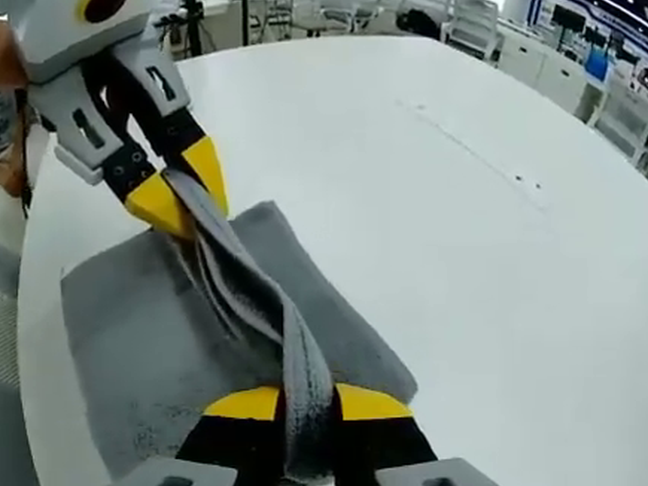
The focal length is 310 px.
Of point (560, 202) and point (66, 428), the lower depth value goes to point (66, 428).
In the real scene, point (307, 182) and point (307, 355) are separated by 240 millimeters, point to point.
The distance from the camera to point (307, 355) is 113 millimeters.
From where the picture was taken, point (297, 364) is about 108 millimeters away.
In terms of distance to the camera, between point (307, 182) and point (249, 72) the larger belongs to point (249, 72).
